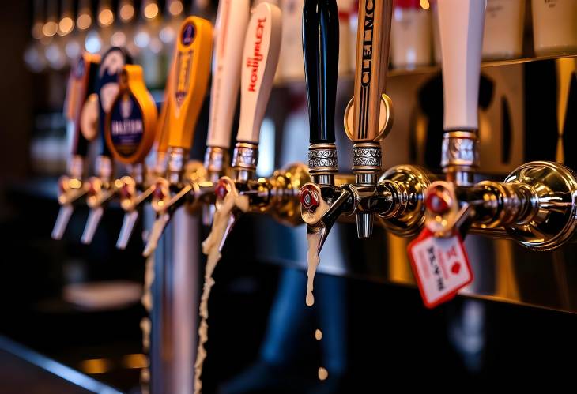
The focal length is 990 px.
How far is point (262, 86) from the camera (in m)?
1.212
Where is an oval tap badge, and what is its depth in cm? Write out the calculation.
Pixel: (131, 118)
Edge pixels: (129, 163), (133, 65)
Apparent size = sqrt((133 - 129)**2 + (163 - 65)**2) = 98 px
True size ~ 14.4 cm
Depth = focal length * true size / apparent size = 990 * 14.4 / 98 = 145.5 cm
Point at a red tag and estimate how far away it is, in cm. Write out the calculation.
Pixel: (439, 267)
Edge pixels: (428, 229), (445, 301)
Apparent size = sqrt((445 - 428)**2 + (301 - 229)**2) = 74 px
True size ~ 7.2 cm
Depth = focal length * true size / apparent size = 990 * 7.2 / 74 = 96.3 cm
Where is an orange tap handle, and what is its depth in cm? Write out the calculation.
Pixel: (188, 80)
Edge pixels: (179, 146), (199, 18)
Apparent size = sqrt((199 - 179)**2 + (146 - 18)**2) = 130 px
True size ~ 17.6 cm
Depth = focal length * true size / apparent size = 990 * 17.6 / 130 = 134.0 cm
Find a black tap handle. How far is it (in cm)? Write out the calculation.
Pixel: (107, 87)
Edge pixels: (100, 155), (115, 46)
Apparent size = sqrt((115 - 100)**2 + (155 - 46)**2) = 110 px
True size ~ 16.5 cm
Depth = focal length * true size / apparent size = 990 * 16.5 / 110 = 148.5 cm
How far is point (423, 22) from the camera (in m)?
1.431
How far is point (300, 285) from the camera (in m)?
1.850
